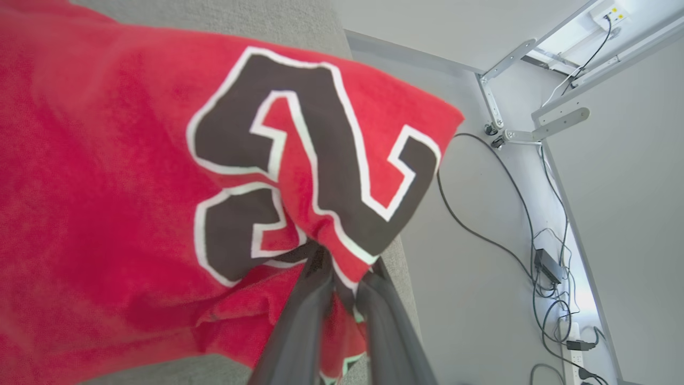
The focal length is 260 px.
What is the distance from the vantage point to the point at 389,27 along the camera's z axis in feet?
2.376

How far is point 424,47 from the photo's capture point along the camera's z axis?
80.2 cm

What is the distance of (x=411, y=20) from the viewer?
0.708 meters
